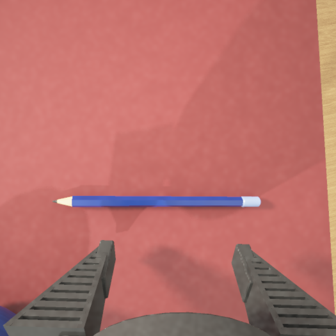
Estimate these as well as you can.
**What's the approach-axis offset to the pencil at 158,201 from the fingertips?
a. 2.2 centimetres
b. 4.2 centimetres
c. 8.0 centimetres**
a. 2.2 centimetres

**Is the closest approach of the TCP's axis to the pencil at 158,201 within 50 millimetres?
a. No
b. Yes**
b. Yes

